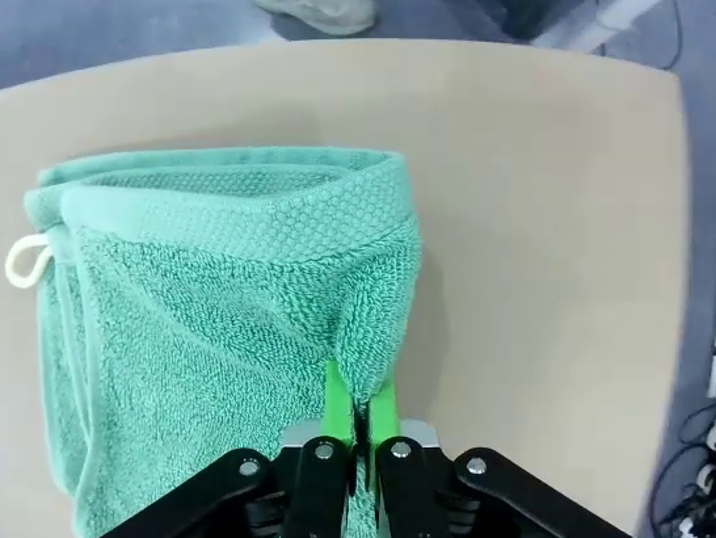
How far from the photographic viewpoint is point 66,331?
0.179m

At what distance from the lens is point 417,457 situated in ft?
0.333

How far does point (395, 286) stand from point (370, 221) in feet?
0.063

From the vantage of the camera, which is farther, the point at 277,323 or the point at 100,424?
the point at 100,424

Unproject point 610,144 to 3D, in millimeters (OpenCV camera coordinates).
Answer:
(116, -56, 191)

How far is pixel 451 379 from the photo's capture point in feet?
0.661

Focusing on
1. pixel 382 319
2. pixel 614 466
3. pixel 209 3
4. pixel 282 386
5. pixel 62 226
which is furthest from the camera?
pixel 209 3

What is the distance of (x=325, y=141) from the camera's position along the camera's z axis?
0.632 ft

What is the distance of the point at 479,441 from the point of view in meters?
0.204

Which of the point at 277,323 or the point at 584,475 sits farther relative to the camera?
the point at 584,475

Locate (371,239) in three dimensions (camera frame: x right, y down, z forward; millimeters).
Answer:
(4, -8, 126)

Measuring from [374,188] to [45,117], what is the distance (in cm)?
18.2

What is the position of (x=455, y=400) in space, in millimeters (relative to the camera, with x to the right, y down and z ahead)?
(43, 58, 202)

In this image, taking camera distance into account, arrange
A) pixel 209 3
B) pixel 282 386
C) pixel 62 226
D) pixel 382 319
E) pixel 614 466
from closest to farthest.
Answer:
pixel 382 319 < pixel 282 386 < pixel 62 226 < pixel 614 466 < pixel 209 3

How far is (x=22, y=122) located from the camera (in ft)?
0.632

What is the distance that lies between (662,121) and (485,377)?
0.151 m

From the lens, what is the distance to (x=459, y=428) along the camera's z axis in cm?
20.4

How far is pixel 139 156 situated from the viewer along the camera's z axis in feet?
0.598

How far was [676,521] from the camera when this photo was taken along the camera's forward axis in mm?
1163

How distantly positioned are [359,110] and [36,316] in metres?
0.186

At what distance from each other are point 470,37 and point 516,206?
1.002m

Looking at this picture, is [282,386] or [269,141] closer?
[282,386]

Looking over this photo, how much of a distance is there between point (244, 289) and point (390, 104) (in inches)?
3.97
